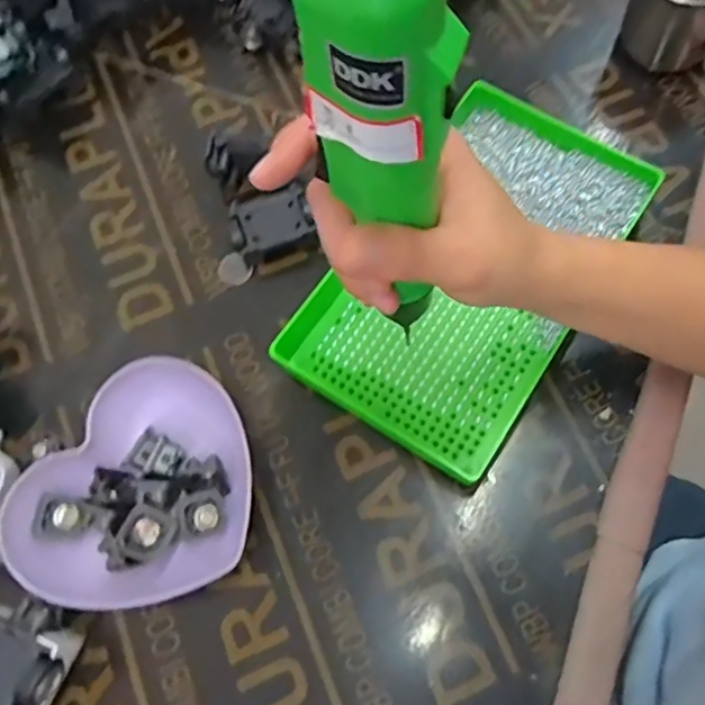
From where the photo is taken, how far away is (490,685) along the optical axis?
1.106ft

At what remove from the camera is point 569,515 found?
1.187 feet

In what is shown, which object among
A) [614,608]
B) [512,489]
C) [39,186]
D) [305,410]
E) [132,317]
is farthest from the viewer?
[39,186]

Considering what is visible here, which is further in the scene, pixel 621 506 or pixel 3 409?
pixel 3 409

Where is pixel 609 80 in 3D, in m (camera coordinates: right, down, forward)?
(0.204, -0.214, 0.478)

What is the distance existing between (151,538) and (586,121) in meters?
0.421

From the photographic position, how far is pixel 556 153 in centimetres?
42.3

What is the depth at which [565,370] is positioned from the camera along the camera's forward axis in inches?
15.61

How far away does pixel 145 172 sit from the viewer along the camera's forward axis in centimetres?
49.7

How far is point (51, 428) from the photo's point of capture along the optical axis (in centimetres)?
42.8

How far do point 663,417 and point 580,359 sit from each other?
6.4 cm

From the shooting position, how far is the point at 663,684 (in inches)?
14.18

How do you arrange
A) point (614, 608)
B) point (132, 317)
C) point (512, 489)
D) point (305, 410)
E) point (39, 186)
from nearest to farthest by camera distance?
point (614, 608) < point (512, 489) < point (305, 410) < point (132, 317) < point (39, 186)

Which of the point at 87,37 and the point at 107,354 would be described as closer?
the point at 107,354

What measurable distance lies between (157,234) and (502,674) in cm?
37.1

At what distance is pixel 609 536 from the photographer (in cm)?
35.2

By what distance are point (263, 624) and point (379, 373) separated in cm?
16.3

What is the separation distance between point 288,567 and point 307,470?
0.059 metres

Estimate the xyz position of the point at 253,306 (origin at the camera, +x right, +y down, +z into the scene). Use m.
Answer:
(-0.065, -0.031, 0.444)

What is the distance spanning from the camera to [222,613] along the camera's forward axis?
37.2 centimetres

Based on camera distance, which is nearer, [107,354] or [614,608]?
[614,608]

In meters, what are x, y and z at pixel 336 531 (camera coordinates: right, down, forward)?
(-0.008, 0.109, 0.382)

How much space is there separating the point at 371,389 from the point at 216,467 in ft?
0.340
